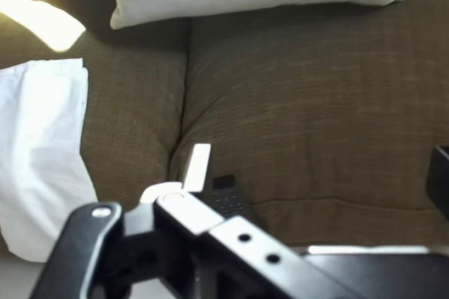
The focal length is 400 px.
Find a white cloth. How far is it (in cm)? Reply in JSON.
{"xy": [26, 160], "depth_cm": 58.6}
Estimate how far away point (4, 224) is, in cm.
62.5
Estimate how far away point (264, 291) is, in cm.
7.7
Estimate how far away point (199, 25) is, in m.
0.731
